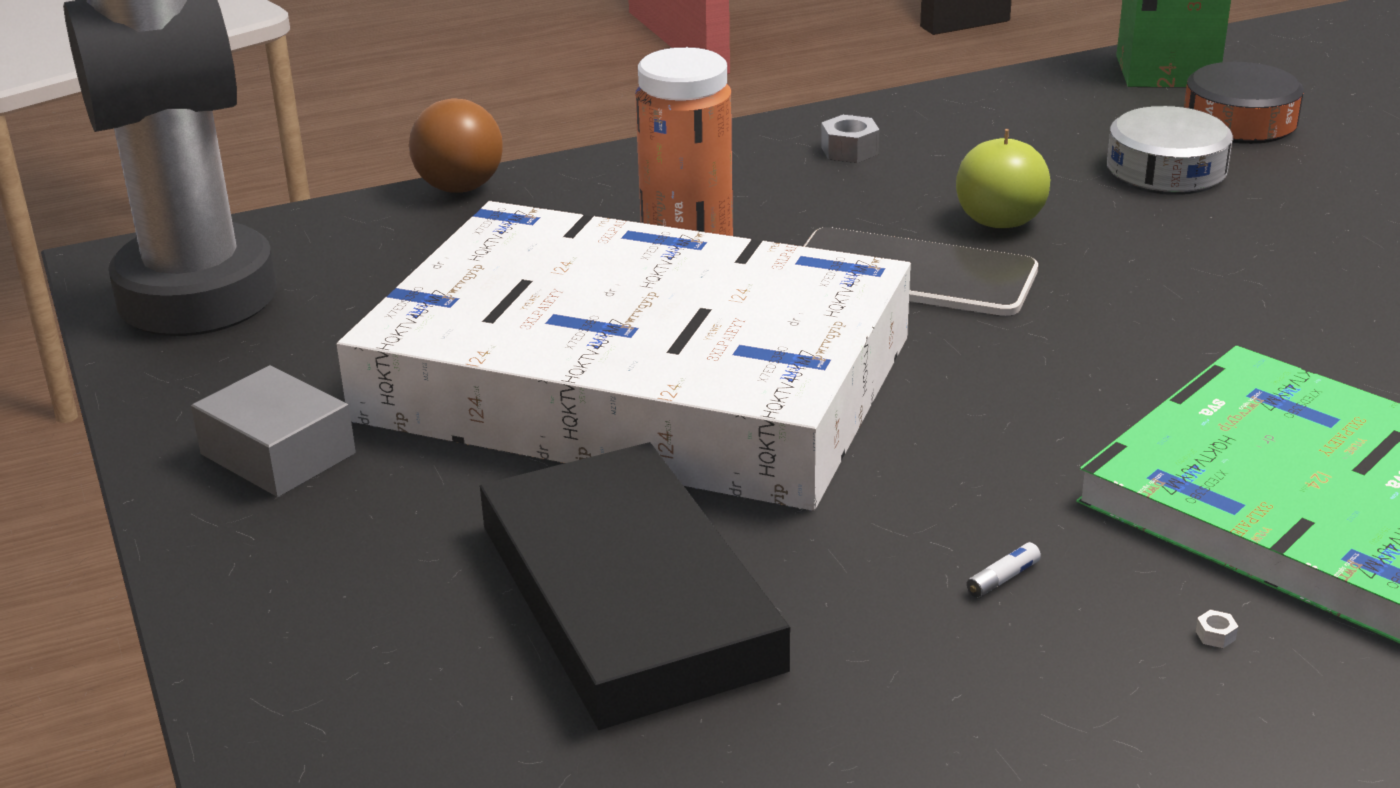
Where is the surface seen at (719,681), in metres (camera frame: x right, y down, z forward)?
(0.009, 0.131, 0.803)

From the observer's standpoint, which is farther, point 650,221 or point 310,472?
point 650,221

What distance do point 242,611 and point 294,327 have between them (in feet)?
0.939

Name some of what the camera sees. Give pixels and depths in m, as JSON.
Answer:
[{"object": "battery", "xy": [1003, 570], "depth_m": 0.866}, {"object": "box", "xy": [634, 348], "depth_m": 0.972}]

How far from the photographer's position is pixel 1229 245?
3.862 ft

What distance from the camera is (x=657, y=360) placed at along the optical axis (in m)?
0.960

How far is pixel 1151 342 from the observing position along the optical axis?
1070 mm

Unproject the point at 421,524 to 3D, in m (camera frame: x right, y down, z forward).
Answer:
(-0.146, 0.068, 0.926)

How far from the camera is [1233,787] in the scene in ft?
2.460

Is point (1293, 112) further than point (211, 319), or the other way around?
point (1293, 112)

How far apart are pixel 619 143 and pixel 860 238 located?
0.822 feet

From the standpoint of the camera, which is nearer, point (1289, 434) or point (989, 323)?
point (1289, 434)

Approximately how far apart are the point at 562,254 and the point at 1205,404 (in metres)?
0.386

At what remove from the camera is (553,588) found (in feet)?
2.727

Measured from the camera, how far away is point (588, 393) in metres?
0.940

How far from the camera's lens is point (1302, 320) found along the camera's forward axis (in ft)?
3.573

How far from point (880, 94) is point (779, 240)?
0.892ft

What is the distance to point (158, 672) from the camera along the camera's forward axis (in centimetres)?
82.9
